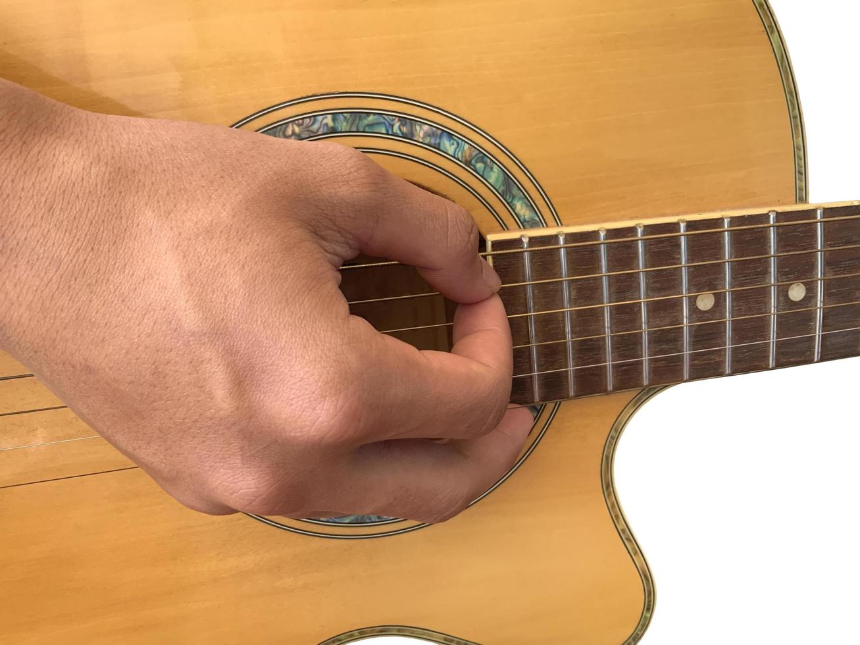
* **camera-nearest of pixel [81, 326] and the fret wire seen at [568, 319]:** pixel [81, 326]
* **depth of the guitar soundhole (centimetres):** 29.6
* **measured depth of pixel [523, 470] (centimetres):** 32.7
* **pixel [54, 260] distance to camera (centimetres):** 22.7
